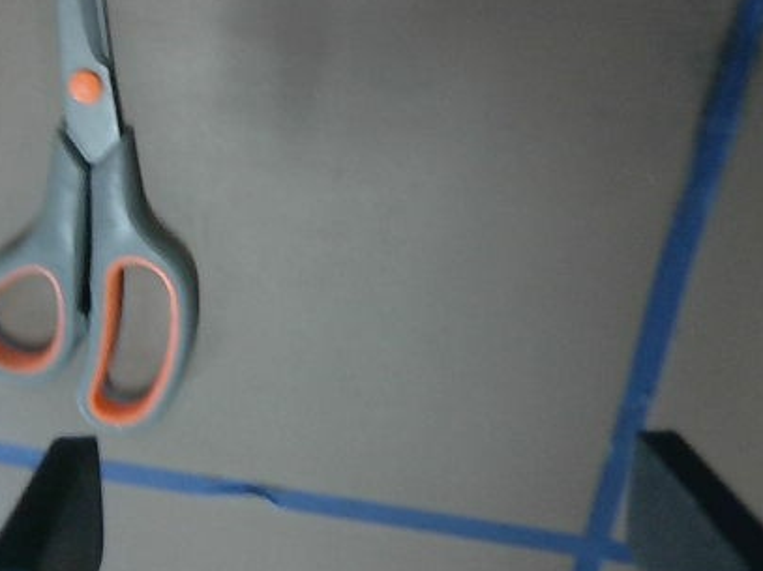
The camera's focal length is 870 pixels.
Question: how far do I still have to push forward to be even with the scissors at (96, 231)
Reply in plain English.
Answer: The scissors at (96, 231): 12.7 cm.

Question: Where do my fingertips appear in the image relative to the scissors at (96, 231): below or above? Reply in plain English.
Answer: In the image, the fingertips are below the scissors at (96, 231).

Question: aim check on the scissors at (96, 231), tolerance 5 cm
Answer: No

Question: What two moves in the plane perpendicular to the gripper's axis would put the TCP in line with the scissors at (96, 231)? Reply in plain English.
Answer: The gripper should go 7.6 cm to the left and 3.6 cm up.

